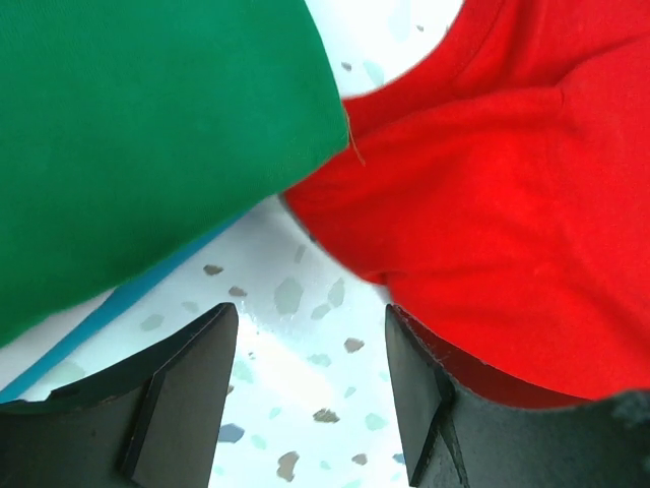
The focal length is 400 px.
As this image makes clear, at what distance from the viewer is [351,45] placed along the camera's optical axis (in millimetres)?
187

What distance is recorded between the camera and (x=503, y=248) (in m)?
0.220

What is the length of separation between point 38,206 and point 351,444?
0.198 m

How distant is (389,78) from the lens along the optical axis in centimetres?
19.4

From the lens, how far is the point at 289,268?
0.662ft

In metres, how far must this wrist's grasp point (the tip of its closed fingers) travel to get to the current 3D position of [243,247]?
0.063

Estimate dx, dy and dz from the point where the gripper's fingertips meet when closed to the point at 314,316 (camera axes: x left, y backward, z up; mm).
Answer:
(1, -61, -12)

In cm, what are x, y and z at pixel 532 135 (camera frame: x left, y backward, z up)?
(-10.7, -20.9, 5.9)

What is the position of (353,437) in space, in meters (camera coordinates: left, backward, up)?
(-0.013, -0.229, -0.111)

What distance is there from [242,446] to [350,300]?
0.326 feet

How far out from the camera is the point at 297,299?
206mm

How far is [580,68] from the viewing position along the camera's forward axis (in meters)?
0.201

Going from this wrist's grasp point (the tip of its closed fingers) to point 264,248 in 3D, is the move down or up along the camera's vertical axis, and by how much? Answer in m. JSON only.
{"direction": "up", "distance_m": 0.024}

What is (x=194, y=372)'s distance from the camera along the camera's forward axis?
0.327 feet

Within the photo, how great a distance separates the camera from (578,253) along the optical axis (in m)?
0.234

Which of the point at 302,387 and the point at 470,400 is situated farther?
the point at 302,387

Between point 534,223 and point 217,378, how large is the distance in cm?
18.7

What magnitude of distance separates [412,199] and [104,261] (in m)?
0.139

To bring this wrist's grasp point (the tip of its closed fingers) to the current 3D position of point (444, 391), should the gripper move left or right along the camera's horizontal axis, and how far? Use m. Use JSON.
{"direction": "right", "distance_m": 0.030}

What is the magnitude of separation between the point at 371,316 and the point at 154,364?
0.470ft

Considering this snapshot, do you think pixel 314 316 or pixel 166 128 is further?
pixel 314 316

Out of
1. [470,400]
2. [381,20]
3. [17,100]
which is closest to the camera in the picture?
[470,400]

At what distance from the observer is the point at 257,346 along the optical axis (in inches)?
8.09

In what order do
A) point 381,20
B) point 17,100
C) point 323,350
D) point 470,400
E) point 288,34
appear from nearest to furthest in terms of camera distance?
1. point 470,400
2. point 17,100
3. point 288,34
4. point 381,20
5. point 323,350

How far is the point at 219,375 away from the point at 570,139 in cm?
21.5

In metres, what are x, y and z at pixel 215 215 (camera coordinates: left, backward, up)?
(0.039, -0.135, 0.011)

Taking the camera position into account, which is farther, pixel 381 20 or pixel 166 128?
pixel 381 20
